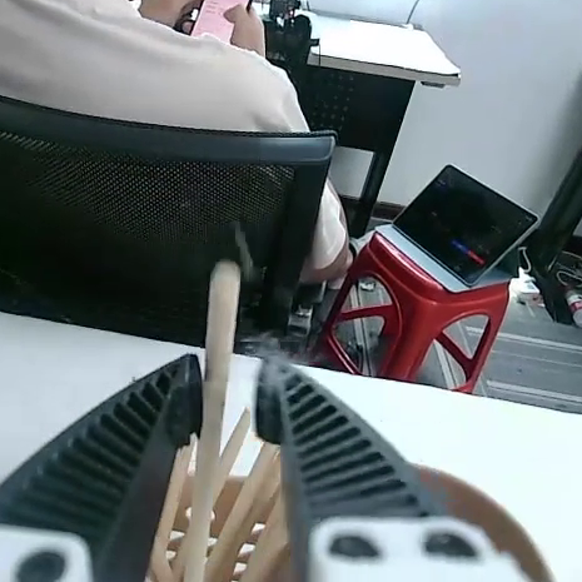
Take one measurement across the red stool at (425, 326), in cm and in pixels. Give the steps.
Actual size ≈ 39.6 cm
Edges: (339, 292), (488, 351)
Apparent size = √((488 - 339)² + (351 - 292)²) = 160 px
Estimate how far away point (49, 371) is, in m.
0.445
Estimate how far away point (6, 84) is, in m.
0.553
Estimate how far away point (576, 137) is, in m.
2.094
